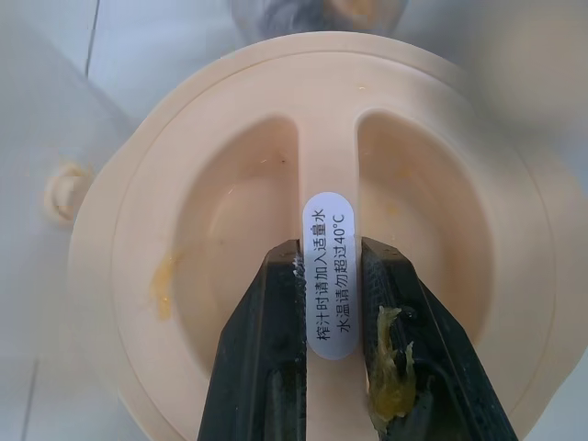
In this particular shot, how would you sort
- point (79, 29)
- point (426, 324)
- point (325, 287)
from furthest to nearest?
point (79, 29), point (325, 287), point (426, 324)

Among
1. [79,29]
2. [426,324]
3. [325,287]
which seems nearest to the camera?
[426,324]

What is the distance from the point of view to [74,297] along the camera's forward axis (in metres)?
0.105

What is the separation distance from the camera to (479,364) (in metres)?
0.061

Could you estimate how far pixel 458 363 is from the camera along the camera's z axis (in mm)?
61

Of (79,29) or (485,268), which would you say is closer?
(485,268)

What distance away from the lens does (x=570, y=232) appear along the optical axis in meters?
0.105

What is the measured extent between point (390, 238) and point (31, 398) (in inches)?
7.71

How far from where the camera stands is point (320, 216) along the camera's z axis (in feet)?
0.310

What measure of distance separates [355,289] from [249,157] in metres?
0.057

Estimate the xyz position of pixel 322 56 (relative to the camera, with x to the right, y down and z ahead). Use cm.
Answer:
(0.9, -5.3, 11.4)

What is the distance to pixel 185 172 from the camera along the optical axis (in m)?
0.107

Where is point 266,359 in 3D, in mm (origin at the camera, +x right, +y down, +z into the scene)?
(-5, 23, 62)

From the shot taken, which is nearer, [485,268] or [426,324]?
[426,324]

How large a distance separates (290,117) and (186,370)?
3.09 inches

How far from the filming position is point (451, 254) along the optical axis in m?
0.117

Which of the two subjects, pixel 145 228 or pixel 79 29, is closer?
pixel 145 228

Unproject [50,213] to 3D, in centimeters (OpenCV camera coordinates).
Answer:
(-8.3, -0.3, 12.2)

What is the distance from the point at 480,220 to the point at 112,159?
0.377 feet

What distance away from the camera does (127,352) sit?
9.9cm

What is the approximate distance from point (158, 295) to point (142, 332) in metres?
0.011

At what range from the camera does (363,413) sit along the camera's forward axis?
0.279 ft

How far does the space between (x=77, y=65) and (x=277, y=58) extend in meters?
0.232
